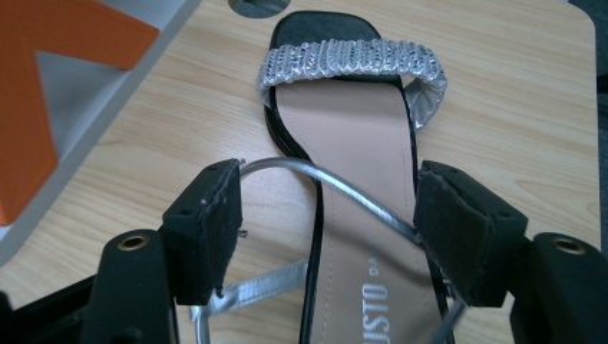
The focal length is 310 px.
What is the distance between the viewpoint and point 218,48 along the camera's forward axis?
8.69 inches

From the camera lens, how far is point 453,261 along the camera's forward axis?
0.079 m

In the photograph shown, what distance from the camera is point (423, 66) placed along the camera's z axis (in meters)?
0.160

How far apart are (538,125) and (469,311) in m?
0.129

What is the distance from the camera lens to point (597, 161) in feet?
0.620

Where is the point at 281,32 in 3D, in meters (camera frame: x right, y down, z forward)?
(-0.015, -0.094, 0.210)

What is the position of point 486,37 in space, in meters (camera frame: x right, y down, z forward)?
(0.136, -0.100, 0.230)

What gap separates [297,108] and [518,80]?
0.157 metres

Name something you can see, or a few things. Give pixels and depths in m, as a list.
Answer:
- sandal [359,165]: 0.162 m

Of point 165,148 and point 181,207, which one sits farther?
point 165,148

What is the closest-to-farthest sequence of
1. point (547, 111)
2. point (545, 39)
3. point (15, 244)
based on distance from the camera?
point (15, 244) < point (547, 111) < point (545, 39)

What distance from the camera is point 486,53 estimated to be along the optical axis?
8.82 inches

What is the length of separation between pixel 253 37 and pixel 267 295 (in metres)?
0.175

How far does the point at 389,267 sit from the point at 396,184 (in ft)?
0.151

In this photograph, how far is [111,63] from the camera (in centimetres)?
18.1

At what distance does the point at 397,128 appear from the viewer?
0.570 feet

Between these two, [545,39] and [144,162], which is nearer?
[144,162]

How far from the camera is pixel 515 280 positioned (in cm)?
6.8
